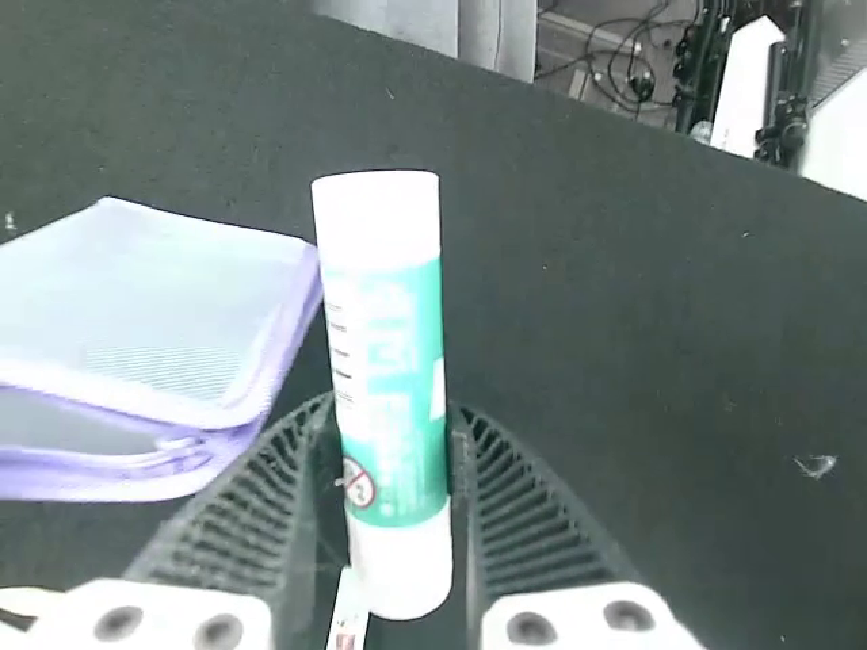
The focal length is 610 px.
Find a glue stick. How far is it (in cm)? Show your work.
Pixel: (386, 381)
Edge pixels: (335, 397), (445, 393)
Apparent size = sqrt((445 - 335)^2 + (397 - 393)^2) = 110 px
Actual size: about 2.2 cm
Distance = focal length * actual size / apparent size = 610 * 2.2 / 110 = 12.2 cm
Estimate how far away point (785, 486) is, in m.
0.327
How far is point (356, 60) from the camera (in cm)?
38.6
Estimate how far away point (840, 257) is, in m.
0.361
